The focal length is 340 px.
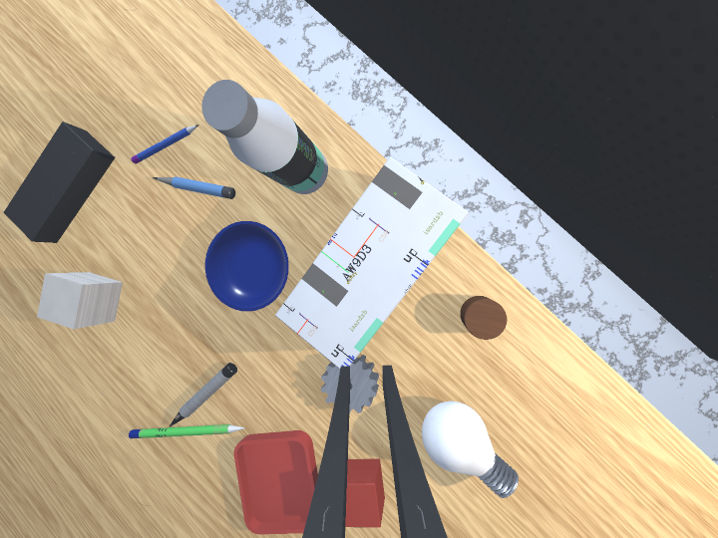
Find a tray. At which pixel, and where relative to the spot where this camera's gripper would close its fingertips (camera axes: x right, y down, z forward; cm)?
(276, 480), offset (-8.9, 17.3, 19.9)

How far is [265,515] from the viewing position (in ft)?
1.159

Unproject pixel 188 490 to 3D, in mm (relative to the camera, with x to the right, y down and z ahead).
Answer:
(-188, 245, 372)

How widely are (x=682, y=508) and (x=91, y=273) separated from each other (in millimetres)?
626

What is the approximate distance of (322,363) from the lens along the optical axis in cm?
34.3

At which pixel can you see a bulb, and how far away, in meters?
(466, 446), 0.266 meters

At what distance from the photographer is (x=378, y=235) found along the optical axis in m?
0.252

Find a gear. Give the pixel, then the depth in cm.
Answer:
[358,380], 31.5 cm

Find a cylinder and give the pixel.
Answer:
(483, 317)

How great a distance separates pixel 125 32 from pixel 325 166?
0.286m

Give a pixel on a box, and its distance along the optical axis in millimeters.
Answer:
[370,263], 253 millimeters

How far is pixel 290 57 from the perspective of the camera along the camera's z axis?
1.215 metres

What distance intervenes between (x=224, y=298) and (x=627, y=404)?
38.4cm

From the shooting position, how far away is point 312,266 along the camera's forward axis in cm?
26.1

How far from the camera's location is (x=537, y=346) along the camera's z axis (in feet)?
1.006

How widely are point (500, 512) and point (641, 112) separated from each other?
57.9 centimetres

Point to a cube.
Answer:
(364, 493)

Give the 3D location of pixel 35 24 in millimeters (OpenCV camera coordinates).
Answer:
(-382, -289, 398)

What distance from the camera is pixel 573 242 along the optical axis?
1.062 meters

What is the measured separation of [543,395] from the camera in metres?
0.306

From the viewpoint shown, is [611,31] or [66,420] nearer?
[66,420]

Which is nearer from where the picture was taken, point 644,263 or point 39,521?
point 39,521

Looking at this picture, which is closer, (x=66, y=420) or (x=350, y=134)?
(x=350, y=134)
